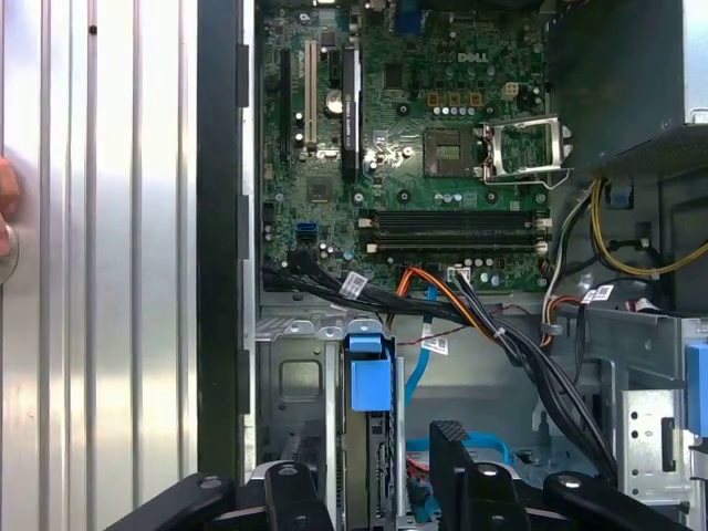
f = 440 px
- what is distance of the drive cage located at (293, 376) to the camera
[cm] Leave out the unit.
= 38.1
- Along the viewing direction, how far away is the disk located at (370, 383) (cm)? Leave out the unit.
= 22.8
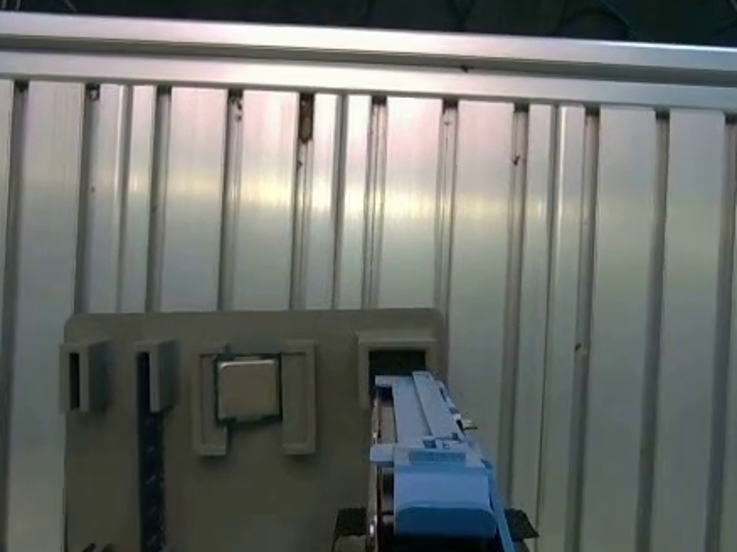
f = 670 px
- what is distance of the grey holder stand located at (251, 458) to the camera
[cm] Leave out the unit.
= 36.1
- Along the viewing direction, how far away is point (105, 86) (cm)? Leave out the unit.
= 37.4
